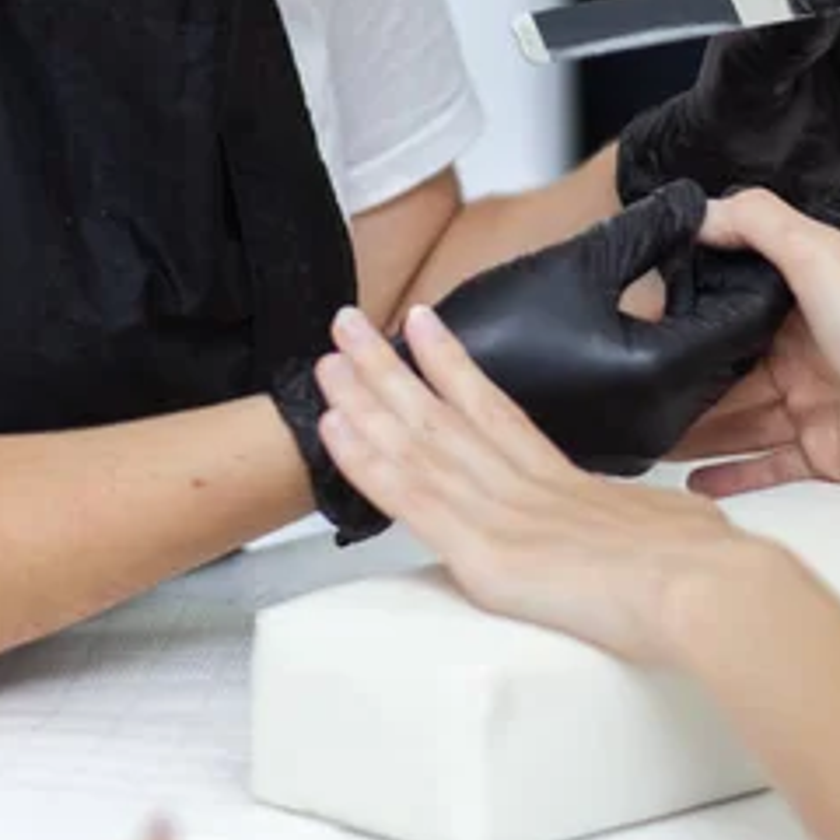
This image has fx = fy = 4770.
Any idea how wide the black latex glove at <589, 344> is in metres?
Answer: 0.09m
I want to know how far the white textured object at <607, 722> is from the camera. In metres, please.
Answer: 1.53m
